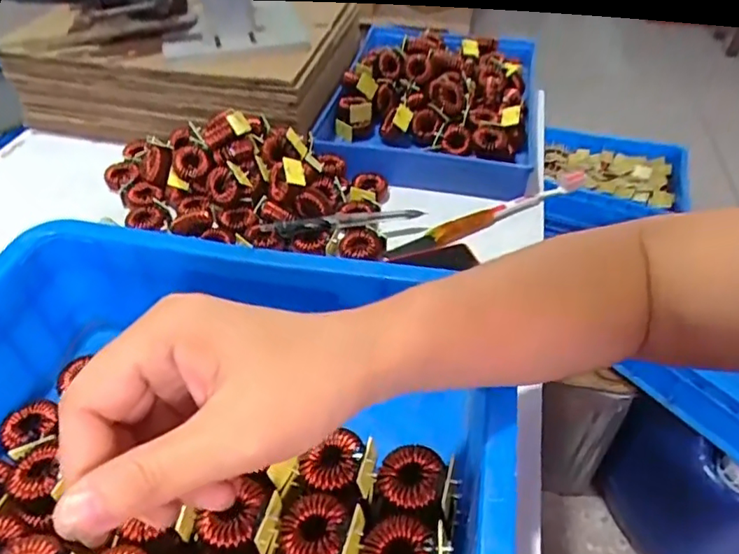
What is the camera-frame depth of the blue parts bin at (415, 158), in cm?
64.3
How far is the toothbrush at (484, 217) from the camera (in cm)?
53.6
